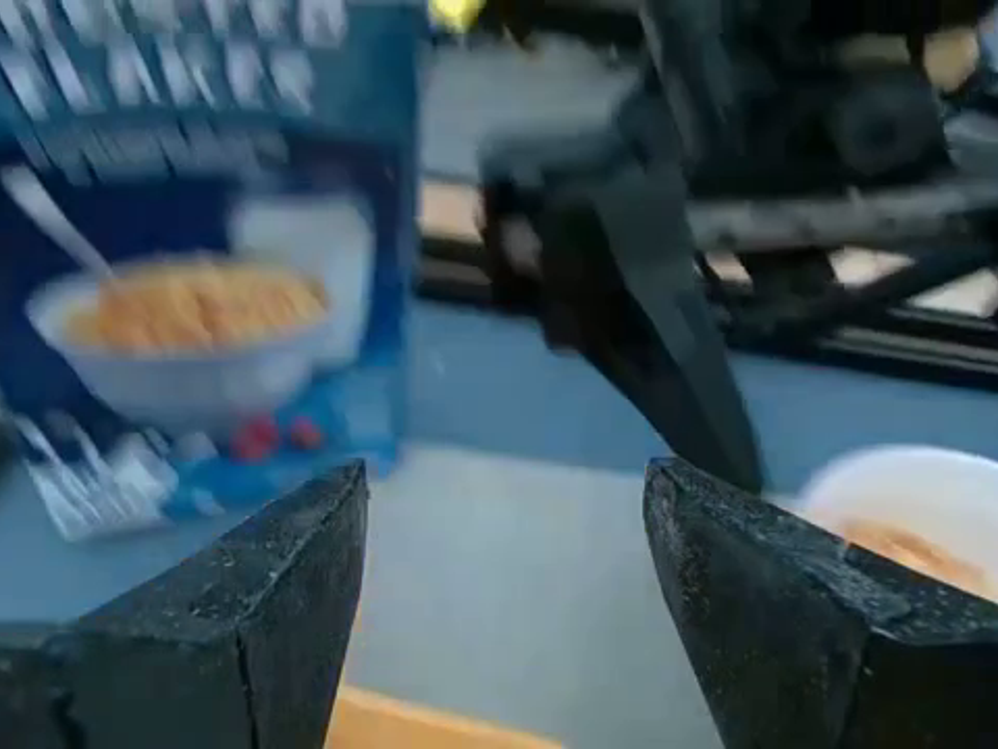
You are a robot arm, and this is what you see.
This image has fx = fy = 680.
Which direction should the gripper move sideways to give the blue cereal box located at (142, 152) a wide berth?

right

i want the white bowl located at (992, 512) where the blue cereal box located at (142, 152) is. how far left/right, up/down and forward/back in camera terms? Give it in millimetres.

left: 396 millimeters, up: 156 millimeters, back: 74 millimeters

